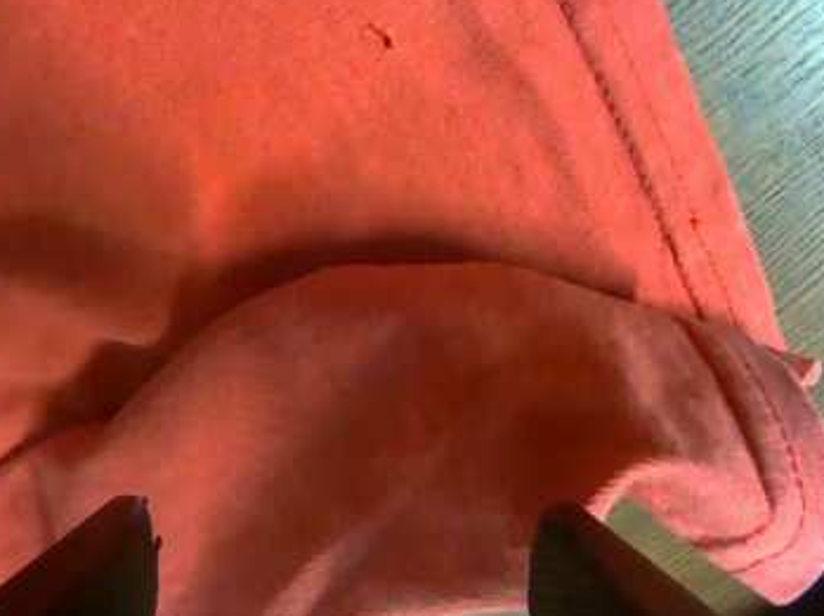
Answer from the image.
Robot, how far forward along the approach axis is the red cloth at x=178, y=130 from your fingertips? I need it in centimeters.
7.2 centimeters.
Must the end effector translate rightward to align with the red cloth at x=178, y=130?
No.
